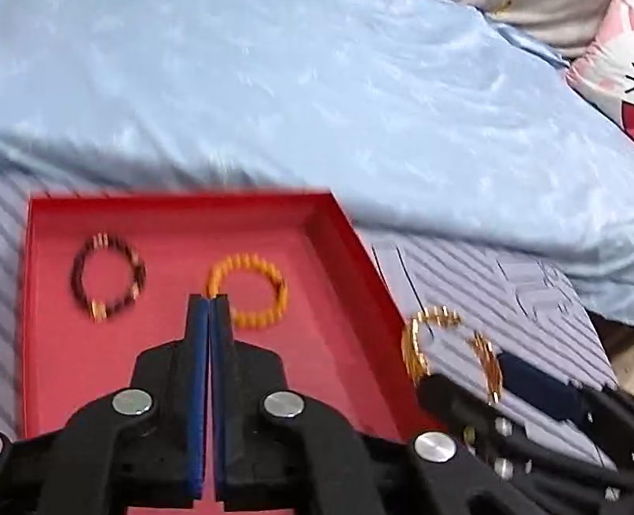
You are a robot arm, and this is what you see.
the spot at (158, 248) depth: 359 mm.
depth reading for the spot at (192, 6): 614 mm.
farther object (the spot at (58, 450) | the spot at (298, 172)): The spot at (298, 172).
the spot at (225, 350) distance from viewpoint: 98 mm.
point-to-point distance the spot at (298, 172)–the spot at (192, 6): 371 mm.
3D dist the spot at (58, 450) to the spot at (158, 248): 310 mm.
